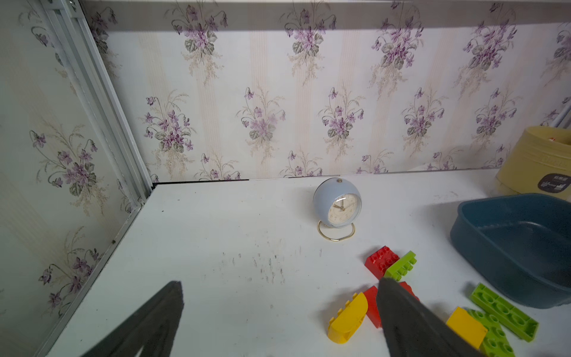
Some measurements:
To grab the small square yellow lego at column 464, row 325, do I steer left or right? Right
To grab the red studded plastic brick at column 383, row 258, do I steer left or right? Right
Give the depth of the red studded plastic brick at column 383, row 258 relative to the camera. 33.3 cm
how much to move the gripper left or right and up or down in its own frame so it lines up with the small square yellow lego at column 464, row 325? Right: 22.7 cm / down: 17.5 cm
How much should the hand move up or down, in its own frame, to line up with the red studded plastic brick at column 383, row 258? Down: 17.6 cm
